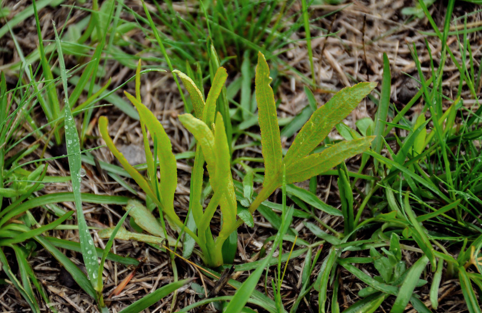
between point column 254, row 145 and the green grass blade located at column 77, row 180 which is further from camera
A: the green grass blade located at column 77, row 180
B: point column 254, row 145
Answer: B
does the camera sit more than 10 centimetres from the narrow strap-shaped leaf located at column 144, row 132
A: Yes
B: No
Answer: A
How far away does point column 125, row 106 sit from the point where this was shot?
A: 29.1 centimetres
B: 131.5 centimetres
C: 279.7 centimetres
D: 61.8 centimetres
Answer: A
What's the camera's distance to point column 365, row 47?
A: 42.3 centimetres
B: 30.0 centimetres
Answer: B
How far into the scene is point column 128, row 45, counting from the camera?
A: 63.9 centimetres
B: 7.3 centimetres
C: 15.0 centimetres
D: 31.0 centimetres
Answer: D
